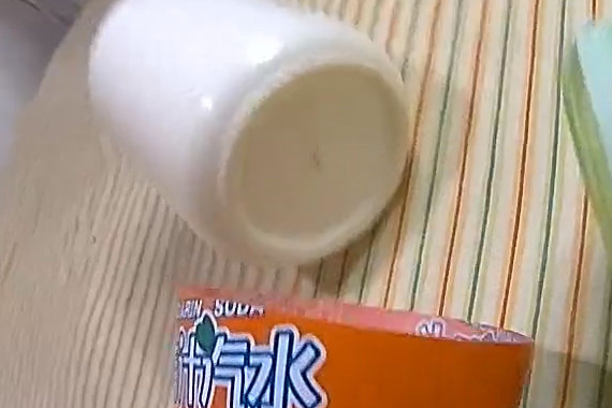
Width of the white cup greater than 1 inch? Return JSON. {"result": true}
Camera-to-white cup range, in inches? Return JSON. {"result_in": 5.8}
